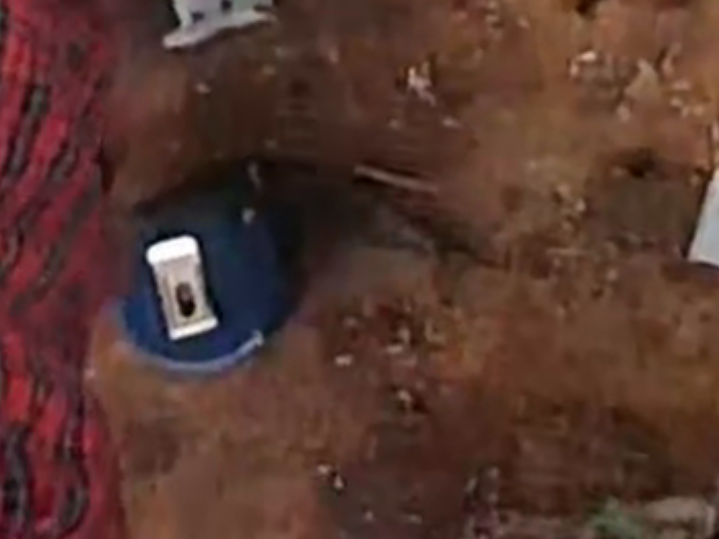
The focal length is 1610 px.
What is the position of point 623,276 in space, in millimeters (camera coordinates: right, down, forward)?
(99, 3, 602)

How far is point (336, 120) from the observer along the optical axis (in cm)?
61.9

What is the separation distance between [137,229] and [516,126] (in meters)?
0.149

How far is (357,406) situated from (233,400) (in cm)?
4.9

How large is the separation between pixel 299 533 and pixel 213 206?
0.436ft

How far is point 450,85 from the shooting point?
0.612m

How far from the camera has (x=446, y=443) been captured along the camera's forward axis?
62.2cm

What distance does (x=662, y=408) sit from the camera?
23.74 inches

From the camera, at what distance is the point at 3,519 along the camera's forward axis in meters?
0.294

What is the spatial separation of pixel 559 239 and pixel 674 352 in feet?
0.199

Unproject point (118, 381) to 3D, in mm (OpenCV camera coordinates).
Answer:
(-92, 43, 628)

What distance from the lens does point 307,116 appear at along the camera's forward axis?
62.0 centimetres

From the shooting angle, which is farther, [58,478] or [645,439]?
[645,439]

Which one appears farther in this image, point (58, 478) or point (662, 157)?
point (662, 157)

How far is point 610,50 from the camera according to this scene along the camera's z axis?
60.0cm

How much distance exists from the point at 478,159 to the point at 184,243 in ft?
0.377

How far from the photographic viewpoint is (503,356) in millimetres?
614

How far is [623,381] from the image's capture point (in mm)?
606

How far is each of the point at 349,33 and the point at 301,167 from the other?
54mm

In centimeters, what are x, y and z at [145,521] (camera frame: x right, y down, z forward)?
(-8.5, 10.1, 65.2)
